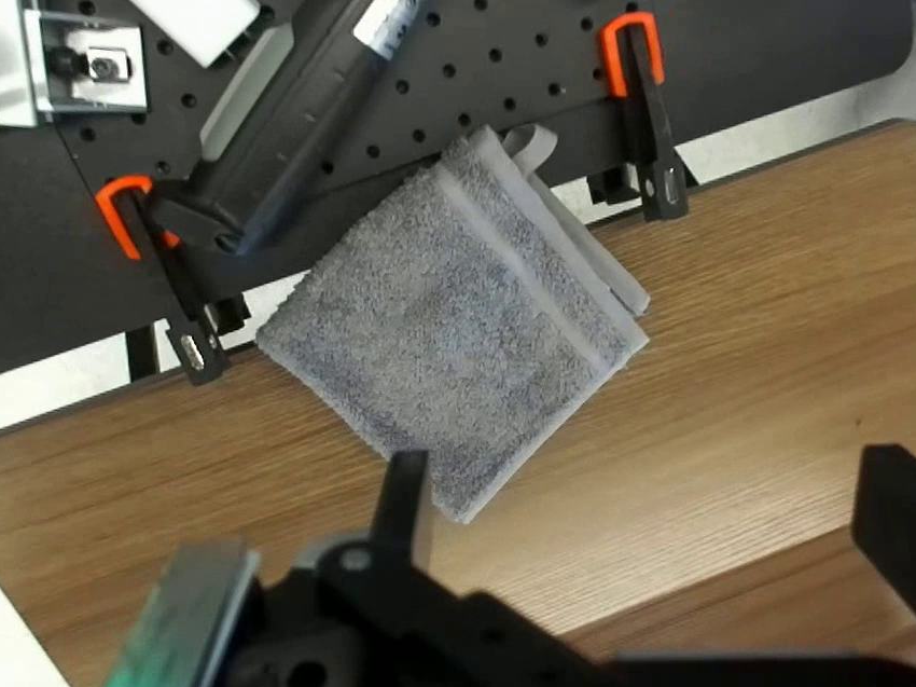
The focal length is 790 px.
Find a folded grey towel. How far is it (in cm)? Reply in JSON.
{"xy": [455, 323], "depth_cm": 46.4}
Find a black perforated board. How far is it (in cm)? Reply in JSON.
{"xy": [525, 71], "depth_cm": 42.1}
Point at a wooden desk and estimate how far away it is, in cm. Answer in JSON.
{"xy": [783, 292], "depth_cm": 51.2}
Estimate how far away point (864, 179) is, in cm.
49.3
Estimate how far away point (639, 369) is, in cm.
51.5
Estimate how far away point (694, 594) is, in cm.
59.5
